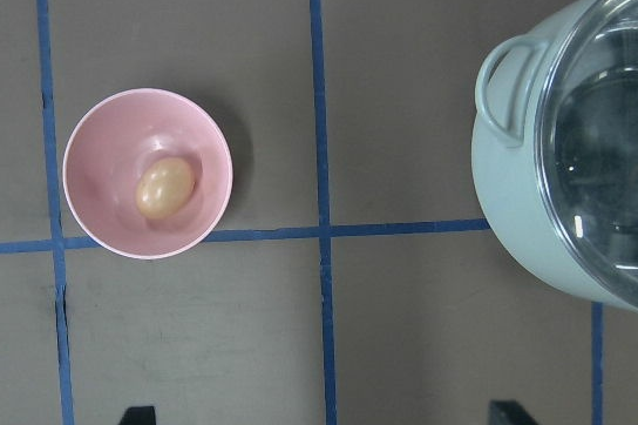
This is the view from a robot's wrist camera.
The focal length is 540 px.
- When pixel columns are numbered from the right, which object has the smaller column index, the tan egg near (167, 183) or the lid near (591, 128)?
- The lid
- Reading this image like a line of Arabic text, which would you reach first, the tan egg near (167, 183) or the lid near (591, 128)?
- The lid
